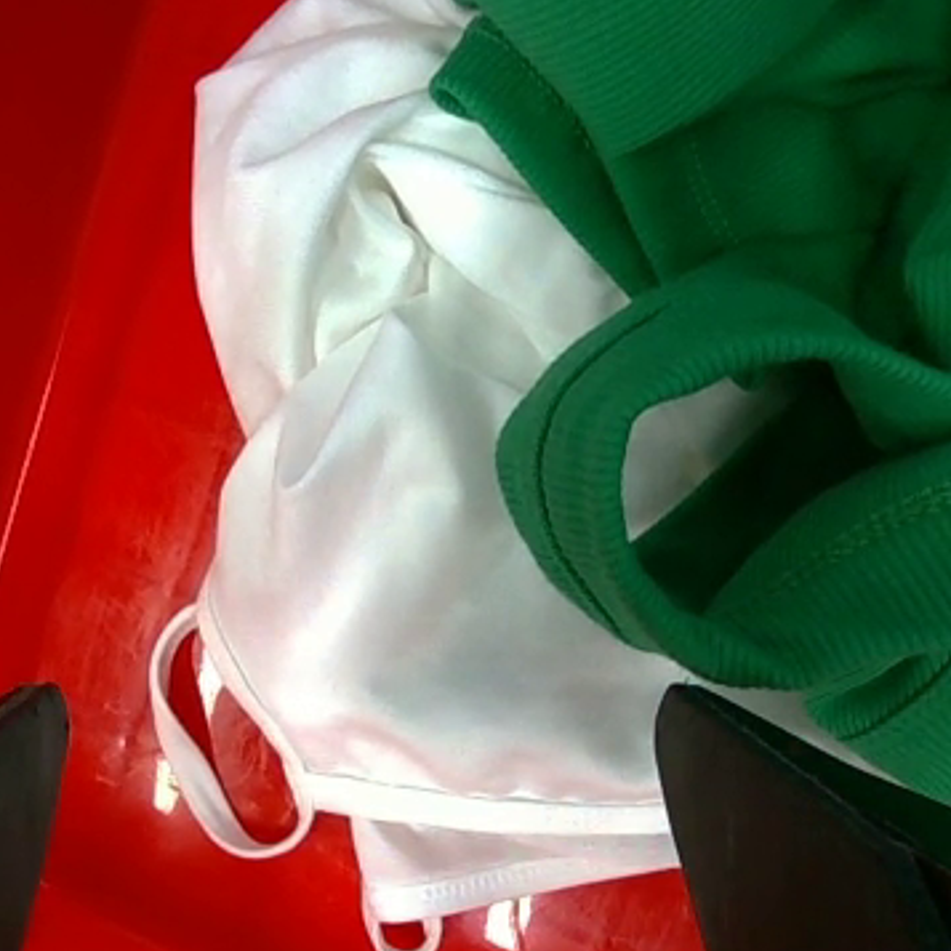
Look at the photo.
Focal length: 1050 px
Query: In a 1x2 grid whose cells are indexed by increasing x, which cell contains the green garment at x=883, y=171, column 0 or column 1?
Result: column 1
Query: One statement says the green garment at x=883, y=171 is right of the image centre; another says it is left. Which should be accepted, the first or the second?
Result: the first
